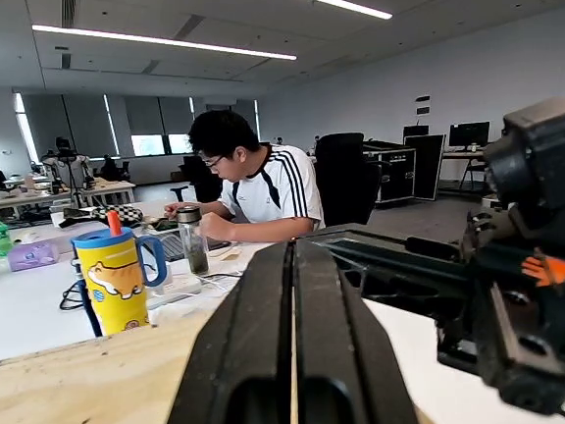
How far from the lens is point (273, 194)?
1061mm

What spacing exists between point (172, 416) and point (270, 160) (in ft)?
3.47

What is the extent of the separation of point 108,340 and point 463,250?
16.14 inches

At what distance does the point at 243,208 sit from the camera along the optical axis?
1141 mm

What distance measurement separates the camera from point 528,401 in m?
0.08

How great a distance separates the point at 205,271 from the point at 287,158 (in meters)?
0.52

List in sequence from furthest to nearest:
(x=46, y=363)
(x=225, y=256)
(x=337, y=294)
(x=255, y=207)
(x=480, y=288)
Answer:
(x=255, y=207) → (x=225, y=256) → (x=46, y=363) → (x=480, y=288) → (x=337, y=294)

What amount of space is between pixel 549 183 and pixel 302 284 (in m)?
0.11

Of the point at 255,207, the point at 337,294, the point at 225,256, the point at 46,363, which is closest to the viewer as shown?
the point at 337,294

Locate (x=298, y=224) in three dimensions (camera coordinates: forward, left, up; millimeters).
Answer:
(1002, -55, -43)

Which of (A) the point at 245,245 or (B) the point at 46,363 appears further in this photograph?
(A) the point at 245,245

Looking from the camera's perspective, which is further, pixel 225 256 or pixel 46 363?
pixel 225 256

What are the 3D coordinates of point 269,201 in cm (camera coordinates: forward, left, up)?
(106.9, 4.7, 3.6)

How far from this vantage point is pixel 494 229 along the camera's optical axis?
130mm

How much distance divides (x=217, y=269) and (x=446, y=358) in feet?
2.24

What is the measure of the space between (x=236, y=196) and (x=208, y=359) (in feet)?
3.63

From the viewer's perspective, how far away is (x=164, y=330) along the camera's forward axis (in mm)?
380

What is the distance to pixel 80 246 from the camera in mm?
420

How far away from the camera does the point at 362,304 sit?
64mm

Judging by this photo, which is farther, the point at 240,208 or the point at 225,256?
the point at 240,208

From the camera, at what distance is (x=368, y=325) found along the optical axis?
60mm

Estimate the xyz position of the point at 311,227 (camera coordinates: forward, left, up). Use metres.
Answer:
(1.026, -0.101, -0.054)

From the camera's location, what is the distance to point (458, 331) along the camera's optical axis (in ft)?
0.39
